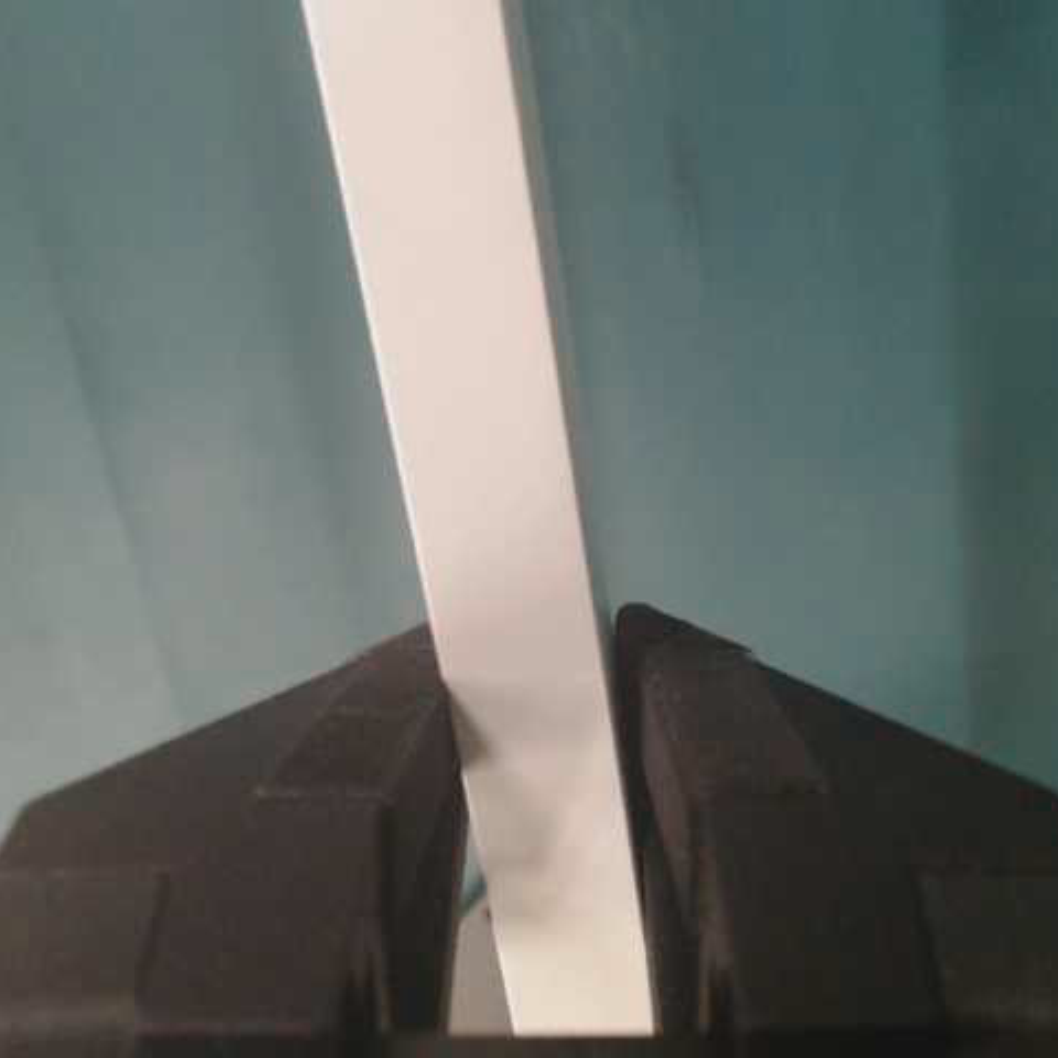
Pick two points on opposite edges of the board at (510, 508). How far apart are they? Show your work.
True size ≈ 1.4 cm
Edge pixels: (411, 529), (575, 496)
Size in the image = sqrt((575 - 411)^2 + (529 - 496)^2) = 167 px
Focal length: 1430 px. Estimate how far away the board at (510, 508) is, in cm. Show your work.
Distance from the camera = focal length * true size / size in the image = 1430 * 1.4 / 167 = 12.0 cm
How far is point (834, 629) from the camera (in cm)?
49.9
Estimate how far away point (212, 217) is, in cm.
46.5
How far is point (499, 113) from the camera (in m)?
0.109
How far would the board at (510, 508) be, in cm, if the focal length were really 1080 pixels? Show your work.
Distance from the camera = focal length * true size / size in the image = 1080 * 1.4 / 167 = 9.1 cm
